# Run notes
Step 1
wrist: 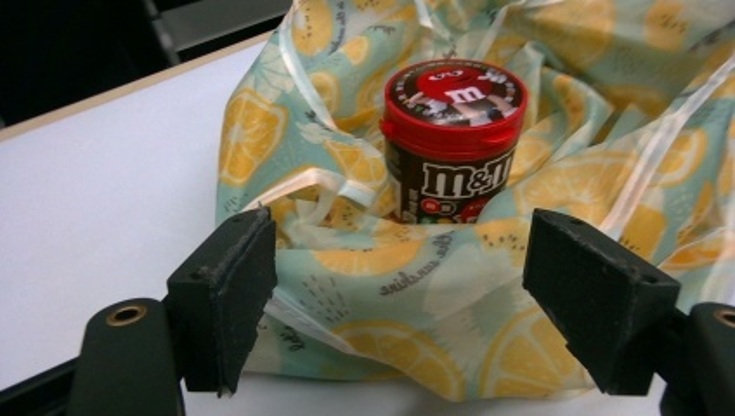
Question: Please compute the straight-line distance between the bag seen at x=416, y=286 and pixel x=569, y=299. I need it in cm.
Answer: ~4.7 cm

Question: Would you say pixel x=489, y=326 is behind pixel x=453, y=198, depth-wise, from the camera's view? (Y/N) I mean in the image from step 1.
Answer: N

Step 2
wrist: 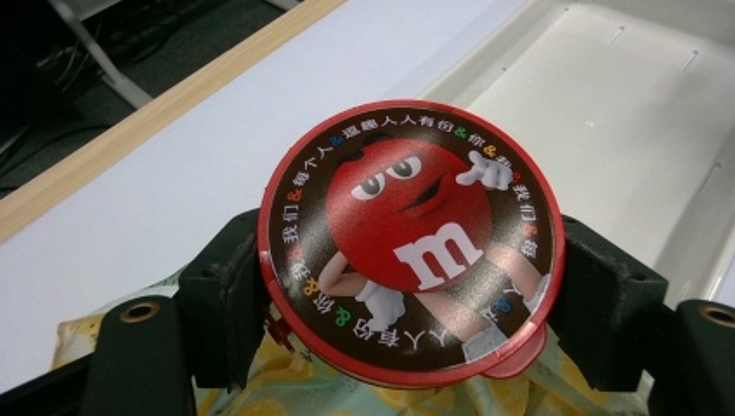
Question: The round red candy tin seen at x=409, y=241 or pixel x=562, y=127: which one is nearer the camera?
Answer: The round red candy tin seen at x=409, y=241

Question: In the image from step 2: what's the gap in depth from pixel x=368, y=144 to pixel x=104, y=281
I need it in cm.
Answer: ~18.7 cm

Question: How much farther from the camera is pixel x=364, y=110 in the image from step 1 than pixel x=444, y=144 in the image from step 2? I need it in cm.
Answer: 15.5 cm

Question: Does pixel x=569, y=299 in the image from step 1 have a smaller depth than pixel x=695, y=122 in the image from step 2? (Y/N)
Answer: Y

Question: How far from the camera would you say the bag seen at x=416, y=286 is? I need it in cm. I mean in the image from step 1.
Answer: ~11.8 cm

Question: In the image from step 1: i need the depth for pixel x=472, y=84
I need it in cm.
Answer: ~16.7 cm

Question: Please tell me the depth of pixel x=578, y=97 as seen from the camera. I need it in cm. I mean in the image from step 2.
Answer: ~31.8 cm

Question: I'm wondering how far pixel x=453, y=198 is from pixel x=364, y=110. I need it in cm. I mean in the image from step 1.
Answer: ~9.1 cm

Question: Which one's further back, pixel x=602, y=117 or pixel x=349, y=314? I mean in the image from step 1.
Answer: Pixel x=602, y=117

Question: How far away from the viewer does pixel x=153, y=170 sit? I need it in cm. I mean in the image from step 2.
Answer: ~32.0 cm

